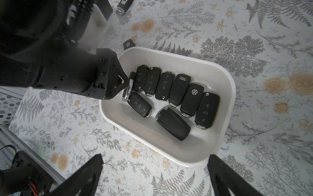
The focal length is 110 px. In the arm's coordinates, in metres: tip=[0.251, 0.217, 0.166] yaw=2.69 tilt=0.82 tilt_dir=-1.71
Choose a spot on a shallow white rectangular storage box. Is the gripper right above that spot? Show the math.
Shallow white rectangular storage box: at (194, 68)
Where the gripper would land: (177, 146)
Offset right in the picture: about 0.046 m
Offset up in the picture: about 0.136 m
Picture right, in the arm's axes = (cos(yaw), sin(yaw)) = (cos(2.69), sin(2.69)) = (-0.900, 0.436)
Picture up, in the arm's axes = (-sin(yaw), cos(yaw)) = (-0.436, -0.900)
Move = offset right * picture right + offset up * picture up = 0.046 * (-0.900, 0.436) + 0.136 * (-0.436, -0.900) = (-0.101, -0.102) m
Target = tip + move = (0.251, 0.217) + (-0.101, -0.102) = (0.150, 0.115) m
Length of the move = sqrt((-0.101)^2 + (-0.102)^2) = 0.144 m
Lined up (within 0.02 m)? 0.144 >= 0.02, so no
